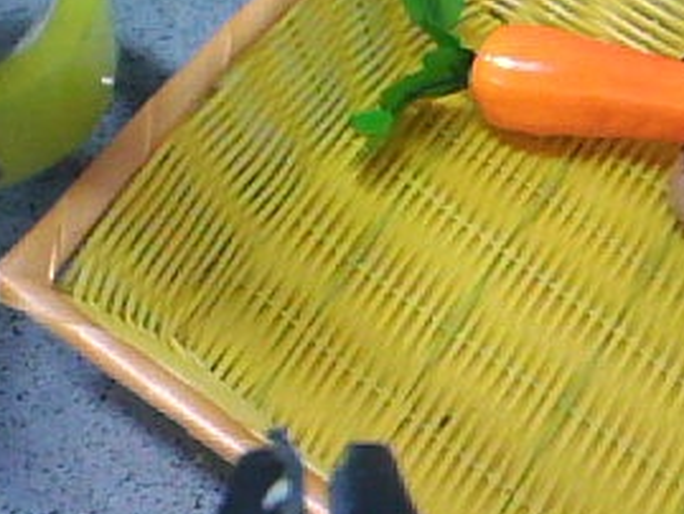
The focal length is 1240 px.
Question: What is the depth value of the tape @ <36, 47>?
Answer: Around 38.1 centimeters.

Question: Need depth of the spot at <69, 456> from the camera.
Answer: Around 40.1 centimeters.

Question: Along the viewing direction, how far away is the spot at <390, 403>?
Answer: Around 41.7 centimeters.

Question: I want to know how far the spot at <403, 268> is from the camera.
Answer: Around 44.8 centimeters.

